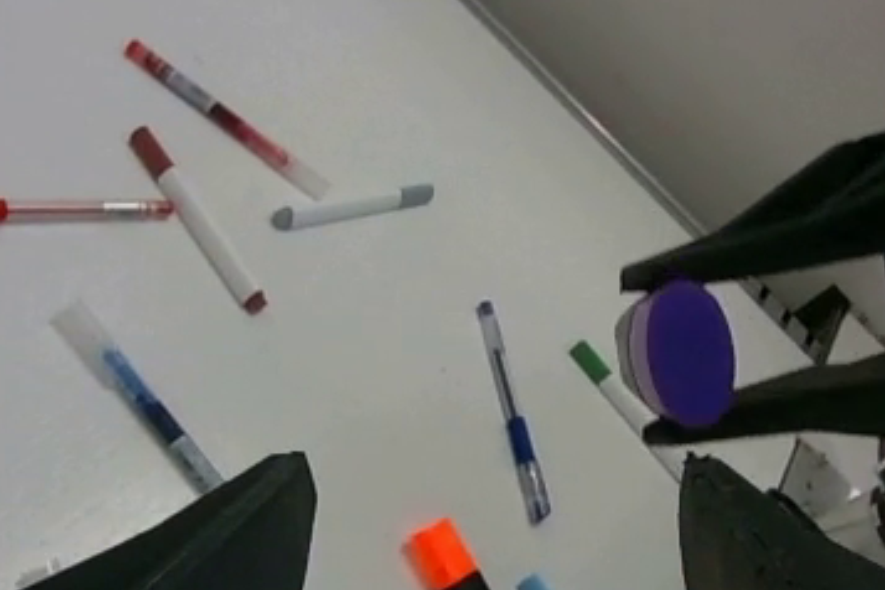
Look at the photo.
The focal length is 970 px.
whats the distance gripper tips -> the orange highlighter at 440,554 36.2 cm.
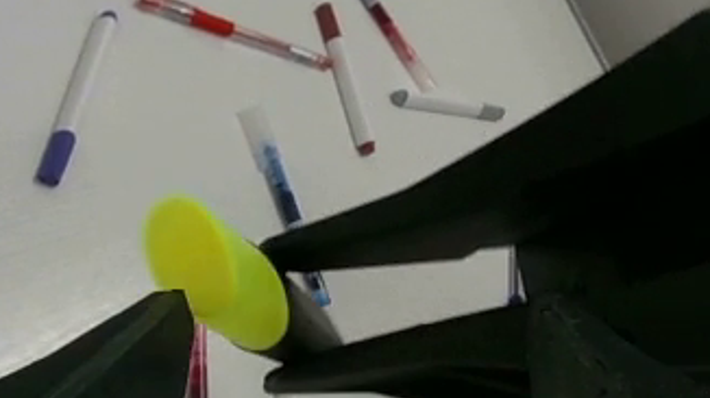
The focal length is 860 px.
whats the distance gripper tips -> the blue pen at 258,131 43.1 cm.
